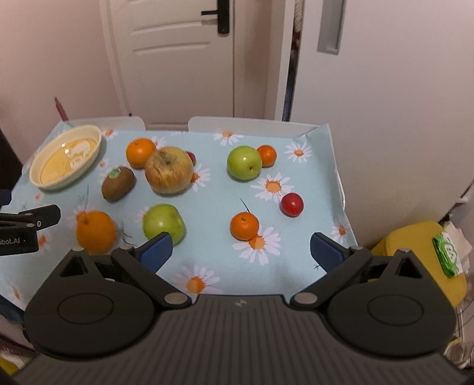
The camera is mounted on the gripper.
Input: Pulling the cream plate located at <70, 154> toward the side edge of the photo it's farthest from: left or right?
Output: right
Input: When pixel columns are numbered from the left, which object has the smaller column index, the red tomato located at <292, 205> or the kiwi?
Output: the kiwi
Input: If the image were flipped top-to-bottom, would the kiwi lie to the right or left of the red tomato located at <292, 205>?
Output: left
Input: If the camera pans steadily, which direction, left or right, makes the cream plate located at <70, 154> drop out of view soonest?
Output: right
